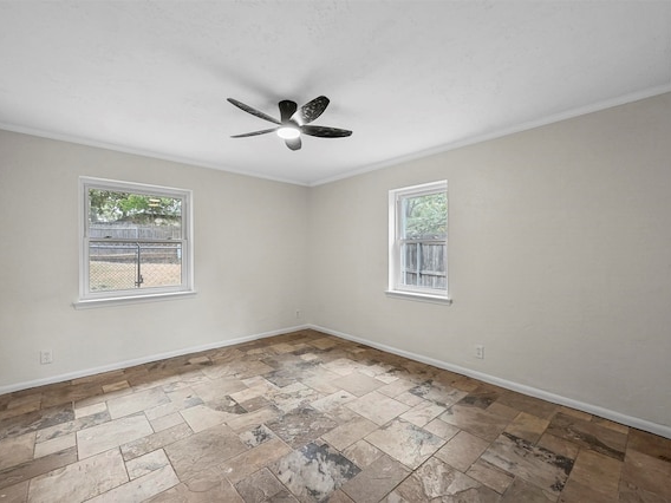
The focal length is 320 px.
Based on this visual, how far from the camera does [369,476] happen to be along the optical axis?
188 centimetres

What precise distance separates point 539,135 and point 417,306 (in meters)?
2.13

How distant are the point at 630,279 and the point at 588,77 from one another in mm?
1489

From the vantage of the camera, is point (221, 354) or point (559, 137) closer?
point (559, 137)

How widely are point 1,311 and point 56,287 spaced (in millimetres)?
419

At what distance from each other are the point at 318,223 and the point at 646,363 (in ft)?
13.2

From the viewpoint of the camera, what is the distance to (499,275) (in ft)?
10.3

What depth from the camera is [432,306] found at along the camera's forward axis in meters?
3.68

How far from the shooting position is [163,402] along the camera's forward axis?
280cm

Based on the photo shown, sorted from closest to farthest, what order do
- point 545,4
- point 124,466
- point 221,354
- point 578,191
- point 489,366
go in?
point 545,4
point 124,466
point 578,191
point 489,366
point 221,354

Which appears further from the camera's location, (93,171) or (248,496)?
(93,171)

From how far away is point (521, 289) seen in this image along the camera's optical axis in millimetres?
2983

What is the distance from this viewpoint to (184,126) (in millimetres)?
2997

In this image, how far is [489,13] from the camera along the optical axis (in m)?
1.60

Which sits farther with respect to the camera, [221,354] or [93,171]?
[221,354]

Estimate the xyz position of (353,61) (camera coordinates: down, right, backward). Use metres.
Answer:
(-1.17, 0.11, -1.98)

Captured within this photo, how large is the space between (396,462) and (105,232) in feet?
12.0

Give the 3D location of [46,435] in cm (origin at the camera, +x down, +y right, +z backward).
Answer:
(132, -207, -229)

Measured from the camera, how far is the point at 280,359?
388 centimetres

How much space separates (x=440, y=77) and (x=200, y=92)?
5.63ft

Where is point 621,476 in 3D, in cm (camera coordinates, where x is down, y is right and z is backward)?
(131, 167, -187)

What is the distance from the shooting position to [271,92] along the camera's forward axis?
2347 mm

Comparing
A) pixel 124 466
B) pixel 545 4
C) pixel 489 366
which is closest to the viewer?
pixel 545 4
